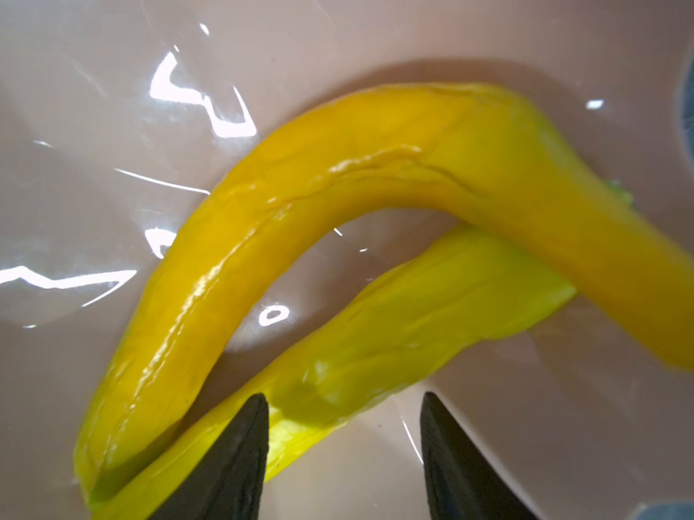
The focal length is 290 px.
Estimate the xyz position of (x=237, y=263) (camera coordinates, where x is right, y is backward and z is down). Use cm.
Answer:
(-3.3, -8.7, 0.1)

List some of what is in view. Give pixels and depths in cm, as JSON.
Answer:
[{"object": "pink plate", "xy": [48, 202], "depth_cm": 9.9}]

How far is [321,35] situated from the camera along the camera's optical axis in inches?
2.85

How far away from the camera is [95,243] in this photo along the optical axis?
0.102m

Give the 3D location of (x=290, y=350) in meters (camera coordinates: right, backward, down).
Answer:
(-0.020, -0.105, 0.030)

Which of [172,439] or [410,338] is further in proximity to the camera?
[172,439]

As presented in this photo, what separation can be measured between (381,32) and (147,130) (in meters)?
0.074

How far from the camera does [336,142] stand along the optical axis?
7.1 centimetres

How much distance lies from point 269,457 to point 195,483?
0.042 metres

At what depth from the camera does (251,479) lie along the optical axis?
0.256ft

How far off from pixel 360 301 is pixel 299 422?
1.71 inches

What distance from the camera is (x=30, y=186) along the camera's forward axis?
97 mm

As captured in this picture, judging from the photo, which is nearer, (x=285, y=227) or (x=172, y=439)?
(x=285, y=227)

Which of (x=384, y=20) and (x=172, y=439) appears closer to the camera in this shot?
(x=384, y=20)

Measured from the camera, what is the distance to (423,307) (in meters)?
0.084

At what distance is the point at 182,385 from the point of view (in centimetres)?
10.6

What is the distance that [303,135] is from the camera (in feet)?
0.244

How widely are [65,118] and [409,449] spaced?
0.574 feet
